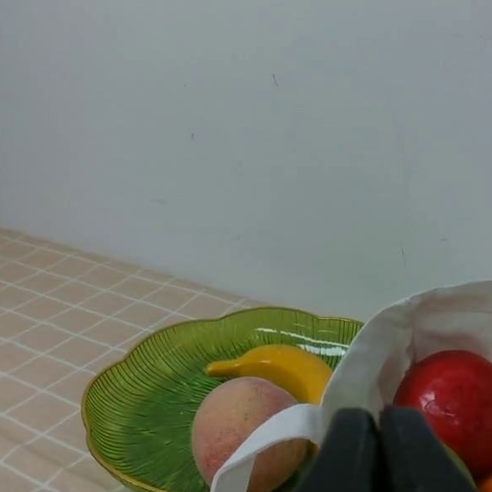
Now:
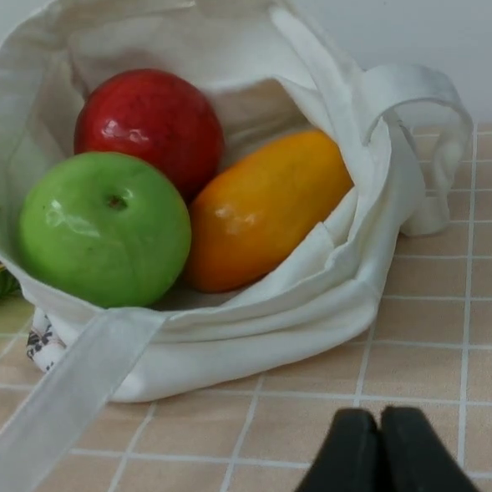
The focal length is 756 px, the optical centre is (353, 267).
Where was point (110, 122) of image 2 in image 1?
[429, 395]
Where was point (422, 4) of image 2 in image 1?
out of view
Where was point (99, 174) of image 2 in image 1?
hidden
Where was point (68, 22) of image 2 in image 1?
[420, 308]
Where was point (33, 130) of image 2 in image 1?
[370, 395]
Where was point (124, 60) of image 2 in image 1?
[452, 339]
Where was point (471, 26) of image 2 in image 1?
out of view
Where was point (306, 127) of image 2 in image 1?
out of view
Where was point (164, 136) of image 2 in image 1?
[473, 426]
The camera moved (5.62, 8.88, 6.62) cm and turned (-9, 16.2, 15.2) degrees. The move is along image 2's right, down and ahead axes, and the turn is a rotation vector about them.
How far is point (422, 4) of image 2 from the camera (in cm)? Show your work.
In image 1: out of view, so can't triangulate
Estimated depth ≈ 55.6 cm
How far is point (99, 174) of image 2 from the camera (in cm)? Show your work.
In image 1: hidden, so can't triangulate
Estimated depth ≈ 36.4 cm
